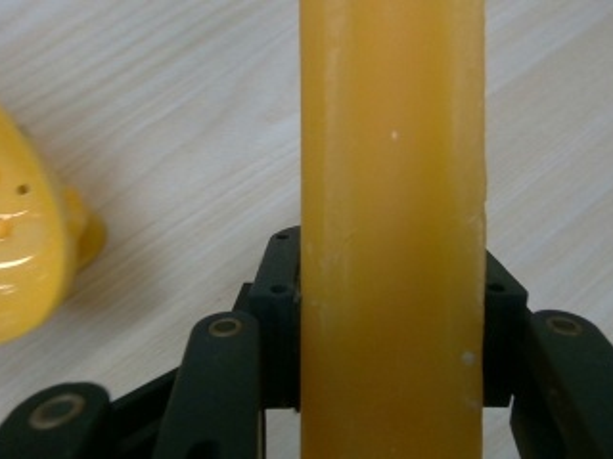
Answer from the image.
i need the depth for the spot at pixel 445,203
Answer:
66 mm
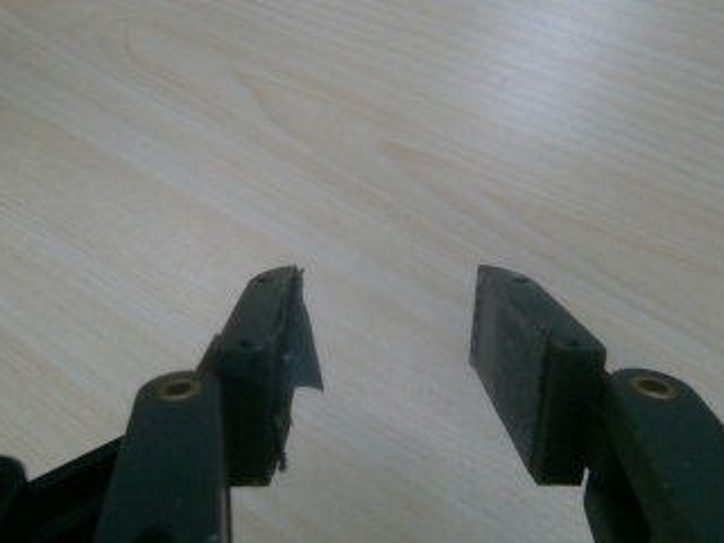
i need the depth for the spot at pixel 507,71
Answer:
241 mm
